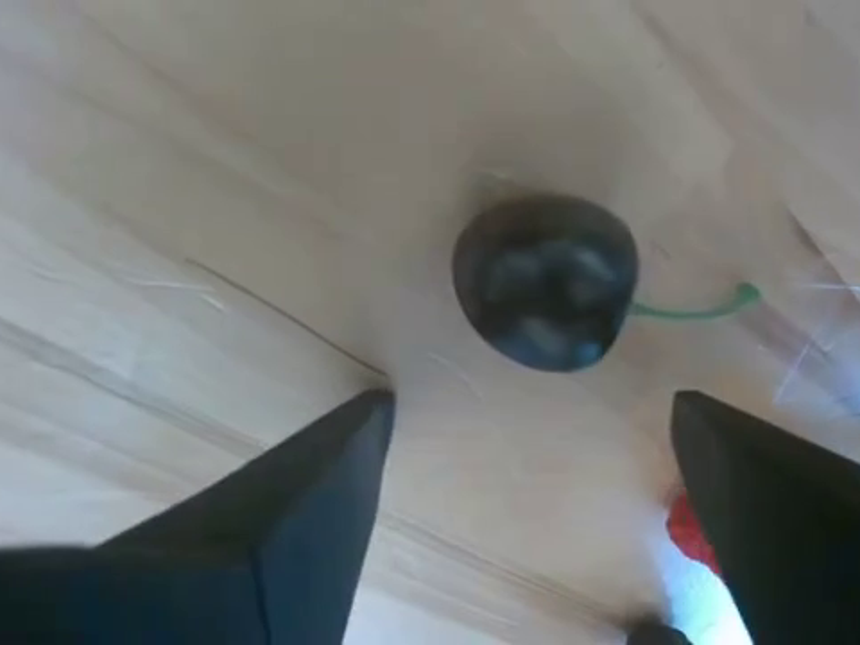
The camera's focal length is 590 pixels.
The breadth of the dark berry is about 1 inch.
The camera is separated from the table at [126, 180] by 3 inches.
